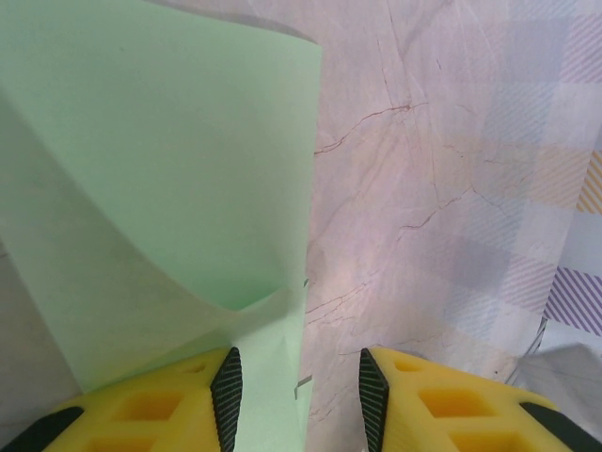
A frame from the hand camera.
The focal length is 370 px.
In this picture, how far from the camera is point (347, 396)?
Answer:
14.8 centimeters
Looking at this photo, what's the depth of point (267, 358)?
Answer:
10.5 centimeters
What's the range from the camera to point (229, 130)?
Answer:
7.6 centimeters
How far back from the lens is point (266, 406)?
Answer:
11.0 centimeters
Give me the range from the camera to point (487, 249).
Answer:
23.5 centimeters
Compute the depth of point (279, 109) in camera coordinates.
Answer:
8.4 centimeters
